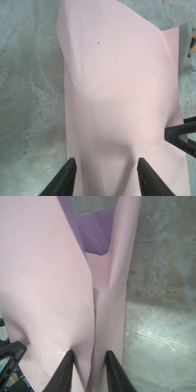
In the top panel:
Quick one: depth of the grey tape dispenser at (x=186, y=50)?
0.255 metres
Distance of point (x=193, y=72) from the lens?
0.351 metres
Give me the depth of the tape roll at (x=195, y=41).
0.249 metres
